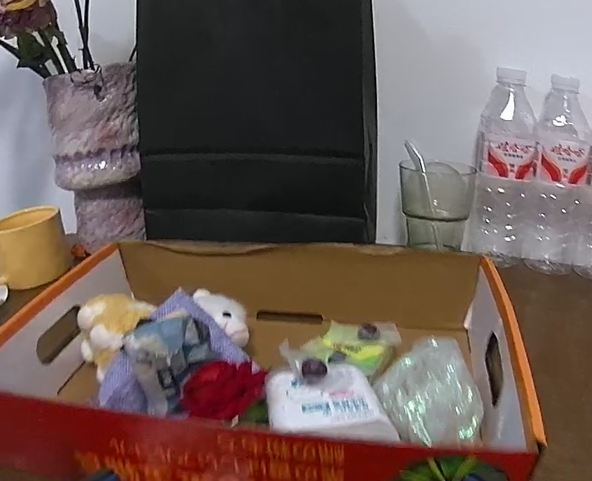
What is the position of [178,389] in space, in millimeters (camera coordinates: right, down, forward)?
(-72, 89, 299)

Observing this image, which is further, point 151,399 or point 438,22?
point 438,22

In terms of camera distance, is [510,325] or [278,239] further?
[278,239]

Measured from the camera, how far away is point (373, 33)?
0.548 metres

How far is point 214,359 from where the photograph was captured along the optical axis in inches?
12.33

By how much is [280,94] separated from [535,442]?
408 millimetres

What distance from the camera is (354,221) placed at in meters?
0.524

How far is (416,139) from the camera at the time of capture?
1.962 ft

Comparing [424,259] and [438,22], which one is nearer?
[424,259]

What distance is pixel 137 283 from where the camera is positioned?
1.553 feet

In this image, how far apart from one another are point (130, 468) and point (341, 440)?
120 mm

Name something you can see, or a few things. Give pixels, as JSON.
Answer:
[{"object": "glass", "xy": [434, 199]}]

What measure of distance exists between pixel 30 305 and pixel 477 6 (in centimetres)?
53.7

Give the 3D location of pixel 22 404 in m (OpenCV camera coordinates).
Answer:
(-0.150, 0.082, 0.242)

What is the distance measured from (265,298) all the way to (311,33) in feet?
0.856

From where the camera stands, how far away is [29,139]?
2.453ft

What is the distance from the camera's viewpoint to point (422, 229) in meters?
0.568

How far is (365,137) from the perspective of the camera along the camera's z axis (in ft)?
1.628
